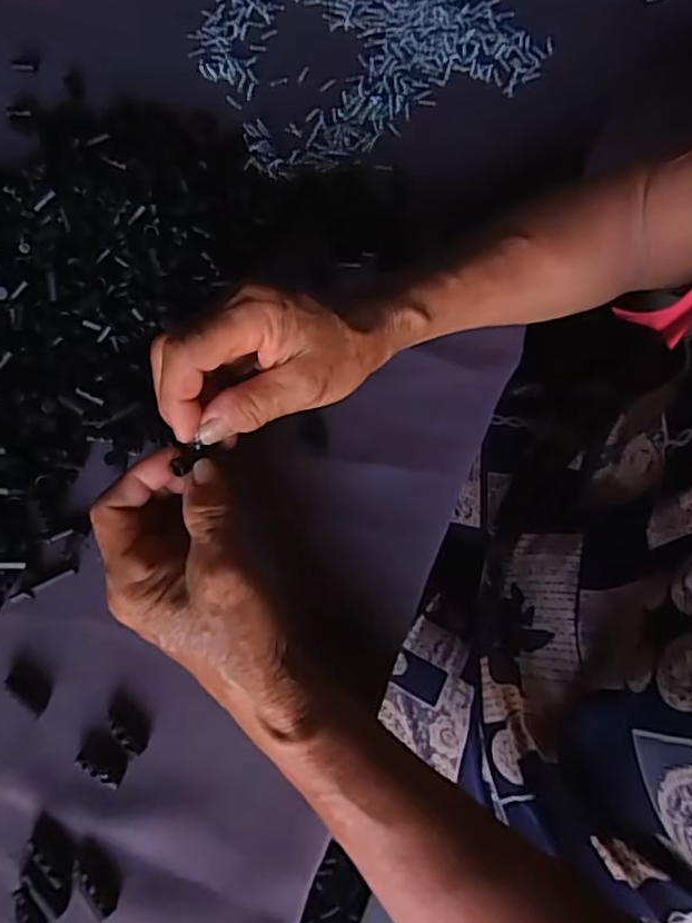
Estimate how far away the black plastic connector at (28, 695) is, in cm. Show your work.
Opposite edges: (10, 670), (48, 705)
Physical size ≈ 2.6 cm
Size in the image = √((48 - 10)² + (705 - 670)²) = 52 px
Focal length ≈ 640 px
Depth = focal length × physical size / size in the image = 640 × 2.6 / 52 = 32.0 cm
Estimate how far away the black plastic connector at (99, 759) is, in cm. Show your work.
Opposite edges: (82, 742), (124, 777)
Physical size ≈ 2.6 cm
Size in the image = √((124 - 82)² + (777 - 742)²) = 55 px
Depth = focal length × physical size / size in the image = 640 × 2.6 / 55 = 30.3 cm
